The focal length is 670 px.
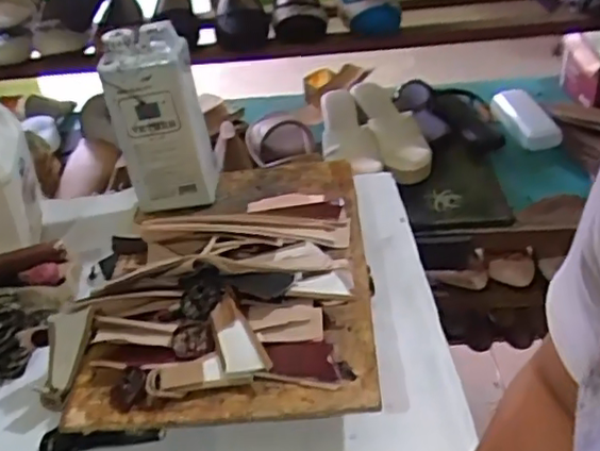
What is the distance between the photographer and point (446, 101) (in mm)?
1187

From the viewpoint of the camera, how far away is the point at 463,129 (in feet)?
3.645

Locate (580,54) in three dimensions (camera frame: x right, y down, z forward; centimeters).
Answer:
(45.1, -27.6, 110.4)

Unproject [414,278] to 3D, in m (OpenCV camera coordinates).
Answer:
(0.120, 0.055, 0.725)

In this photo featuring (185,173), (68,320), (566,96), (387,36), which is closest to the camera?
(68,320)

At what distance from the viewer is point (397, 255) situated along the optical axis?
2.451 feet

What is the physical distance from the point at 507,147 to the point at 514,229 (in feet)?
0.558

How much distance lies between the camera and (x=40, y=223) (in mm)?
817

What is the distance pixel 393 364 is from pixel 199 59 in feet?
1.647

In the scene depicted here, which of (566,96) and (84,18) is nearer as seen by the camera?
(84,18)

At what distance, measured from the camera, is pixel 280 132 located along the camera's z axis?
1101 mm

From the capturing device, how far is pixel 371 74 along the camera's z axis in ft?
3.972

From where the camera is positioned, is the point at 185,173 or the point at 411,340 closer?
the point at 411,340

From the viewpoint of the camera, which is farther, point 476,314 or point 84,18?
point 476,314

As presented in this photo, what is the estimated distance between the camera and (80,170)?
1121 mm

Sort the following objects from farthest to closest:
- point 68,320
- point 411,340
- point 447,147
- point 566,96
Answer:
point 566,96
point 447,147
point 411,340
point 68,320

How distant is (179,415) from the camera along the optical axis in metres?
0.534

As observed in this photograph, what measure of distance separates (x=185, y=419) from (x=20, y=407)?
0.179m

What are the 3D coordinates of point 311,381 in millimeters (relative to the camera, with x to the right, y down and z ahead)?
(8, 123, 538)

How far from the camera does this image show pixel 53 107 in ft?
4.615

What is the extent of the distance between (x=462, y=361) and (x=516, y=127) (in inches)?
22.12

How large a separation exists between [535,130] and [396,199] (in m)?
0.429

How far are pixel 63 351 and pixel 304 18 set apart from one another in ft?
1.813
